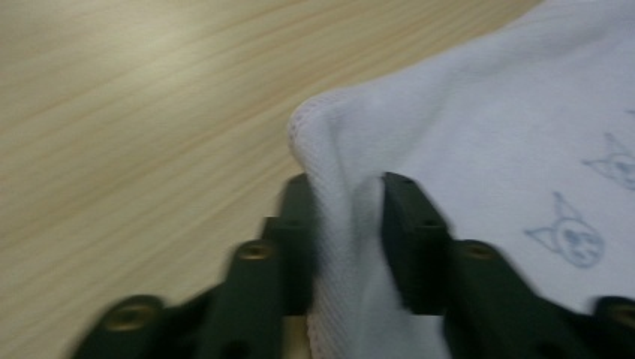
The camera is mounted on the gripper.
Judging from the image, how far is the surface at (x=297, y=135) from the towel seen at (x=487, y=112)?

105 mm

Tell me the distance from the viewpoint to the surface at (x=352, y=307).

88 mm

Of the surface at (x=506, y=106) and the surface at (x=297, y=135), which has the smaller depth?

The surface at (x=297, y=135)

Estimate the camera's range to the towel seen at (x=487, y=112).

162 mm

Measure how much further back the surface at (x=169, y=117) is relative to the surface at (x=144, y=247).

27 mm

